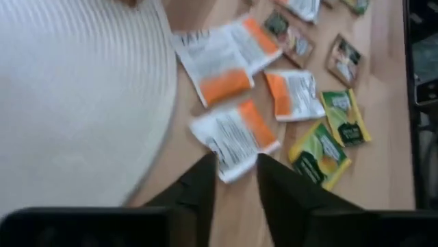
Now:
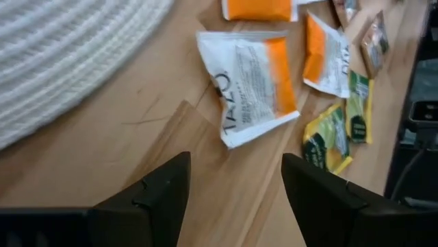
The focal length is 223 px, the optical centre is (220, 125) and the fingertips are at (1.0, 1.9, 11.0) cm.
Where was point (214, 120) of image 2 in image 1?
[215, 169]
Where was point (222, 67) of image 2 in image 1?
[210, 137]
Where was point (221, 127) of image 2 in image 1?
[219, 172]
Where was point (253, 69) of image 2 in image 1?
[232, 128]
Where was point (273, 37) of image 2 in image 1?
[241, 102]
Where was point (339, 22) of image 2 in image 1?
[297, 64]
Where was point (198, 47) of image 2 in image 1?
[192, 132]
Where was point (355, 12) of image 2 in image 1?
[311, 48]
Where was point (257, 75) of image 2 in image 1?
[236, 131]
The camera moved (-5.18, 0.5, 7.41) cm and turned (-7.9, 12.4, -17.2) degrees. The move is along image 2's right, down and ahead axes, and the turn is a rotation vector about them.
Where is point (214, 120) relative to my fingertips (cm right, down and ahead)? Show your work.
In image 1: (215, 169)
Lens distortion: small
Without the rotation = (215, 169) rotated by (7.9, -12.4, 17.2) degrees = (158, 128)
Disparity in x = 158 - 214 = -56 px
Pixels from centre = 158 - 220 = -62 px
Depth = (focal length · move right - pixels from centre · move ahead) / disparity = (223 · (-5.18) - (-62) · 7.41) / (-56) = (-1155.14 - (-459.42)) / (-56) = -695.72 / (-56) = 12.4 cm
Right of the camera = (x - centre x) · depth / focal length = (214 - 220) · 12.4 / 223 = -0.3 cm
Down from the camera = (y - centre y) · depth / focal length = (120 - 125) · 12.4 / 223 = -0.3 cm
Offset = (right, down, depth) - fingertips = (-0.3, -0.3, 12.4) - (1.0, 1.9, 11.0) = (-1.3, -2.2, 1.4) cm
Between the fingers? no
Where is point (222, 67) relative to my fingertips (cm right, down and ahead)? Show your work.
In image 1: (210, 137)
Lens distortion: small
Without the rotation = (210, 137) rotated by (7.9, -12.4, 17.2) degrees = (162, 95)
Disparity in x = 162 - 222 = -60 px
Pixels from centre = 162 - 220 = -58 px
Depth = (focal length · move right - pixels from centre · move ahead) / disparity = (223 · (-5.18) - (-58) · 7.41) / (-60) = (-1155.14 - (-429.78)) / (-60) = -725.36 / (-60) = 12.1 cm
Right of the camera = (x - centre x) · depth / focal length = (222 - 220) · 12.1 / 223 = 0.1 cm
Down from the camera = (y - centre y) · depth / focal length = (67 - 125) · 12.1 / 223 = -3.1 cm
Offset = (right, down, depth) - fingertips = (0.1, -3.1, 12.1) - (1.0, 1.9, 11.0) = (-0.9, -5.0, 1.1) cm
Between the fingers? no
